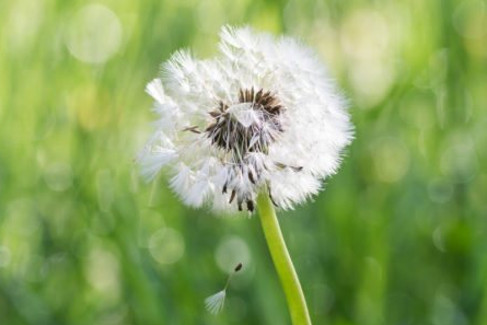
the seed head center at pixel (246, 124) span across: 0.6 inches
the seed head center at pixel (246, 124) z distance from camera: 8.2 inches
